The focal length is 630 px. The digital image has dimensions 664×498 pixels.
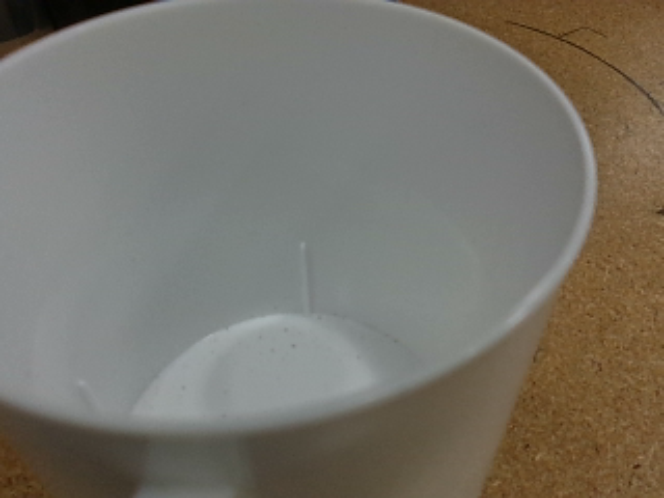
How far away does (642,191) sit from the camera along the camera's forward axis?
11.92 inches

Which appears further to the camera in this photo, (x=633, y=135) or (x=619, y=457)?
(x=633, y=135)

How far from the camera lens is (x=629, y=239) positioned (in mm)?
282

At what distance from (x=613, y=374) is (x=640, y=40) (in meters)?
0.259

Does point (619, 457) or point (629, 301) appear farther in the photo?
point (629, 301)

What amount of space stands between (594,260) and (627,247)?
17 mm

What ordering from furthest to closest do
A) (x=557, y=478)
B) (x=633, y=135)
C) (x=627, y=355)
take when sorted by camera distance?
(x=633, y=135) → (x=627, y=355) → (x=557, y=478)

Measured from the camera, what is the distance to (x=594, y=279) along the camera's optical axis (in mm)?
267

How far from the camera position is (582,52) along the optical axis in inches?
15.60

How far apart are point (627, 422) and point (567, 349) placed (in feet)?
0.108

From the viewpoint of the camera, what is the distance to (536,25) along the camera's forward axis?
425mm

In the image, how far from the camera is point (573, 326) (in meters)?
0.250

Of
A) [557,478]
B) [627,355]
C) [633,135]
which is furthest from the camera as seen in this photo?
[633,135]

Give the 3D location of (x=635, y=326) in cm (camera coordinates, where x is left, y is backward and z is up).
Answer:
(-11.4, -25.0, -3.1)

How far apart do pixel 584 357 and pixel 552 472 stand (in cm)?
4.9

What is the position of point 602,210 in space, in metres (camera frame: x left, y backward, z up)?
(-0.120, -0.296, 0.017)

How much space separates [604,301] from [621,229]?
0.045m

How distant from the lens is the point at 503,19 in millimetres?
434

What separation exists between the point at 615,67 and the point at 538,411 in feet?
0.811

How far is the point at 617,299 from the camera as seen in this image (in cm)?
25.9

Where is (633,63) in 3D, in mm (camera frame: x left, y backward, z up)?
(-175, -384, 111)

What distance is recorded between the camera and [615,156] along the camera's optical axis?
0.323m
